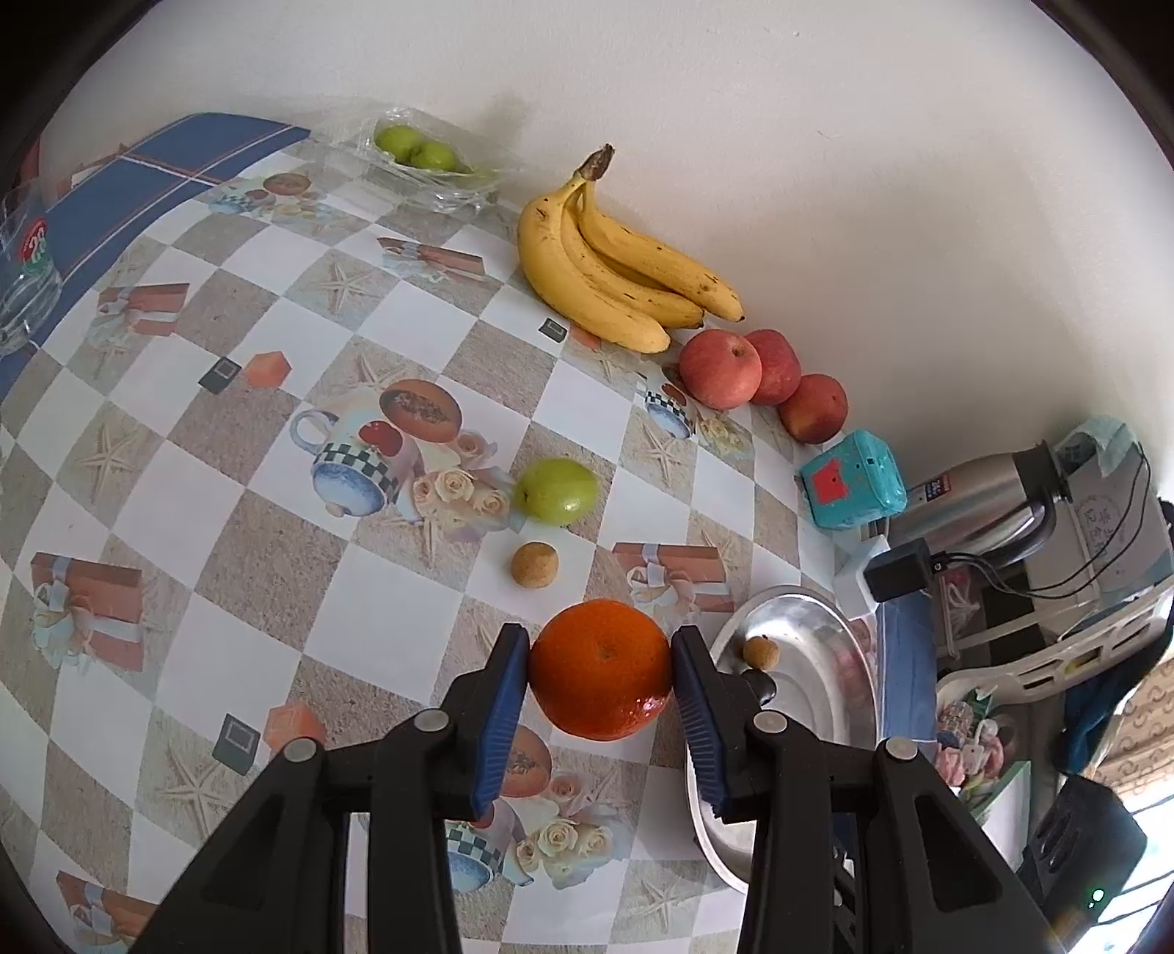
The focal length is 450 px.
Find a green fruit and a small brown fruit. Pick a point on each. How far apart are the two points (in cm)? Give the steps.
Green fruit: at (556, 492), depth ≈ 23.9 cm
Small brown fruit: at (536, 561), depth ≈ 23.1 cm
Gap in the image plane ≈ 3.8 cm
Depth gap = 23.9 - 23.1 = 0.8 cm
Distance = √(gap in the image plane² + depth gap²) = √(3.8² + 0.8²) = 3.9 cm
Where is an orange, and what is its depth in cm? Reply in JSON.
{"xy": [601, 667], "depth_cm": 10.5}
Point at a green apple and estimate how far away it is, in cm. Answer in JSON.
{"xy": [434, 157], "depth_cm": 30.5}
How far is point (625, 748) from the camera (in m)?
0.235
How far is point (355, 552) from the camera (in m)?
0.204
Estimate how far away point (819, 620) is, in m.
0.332
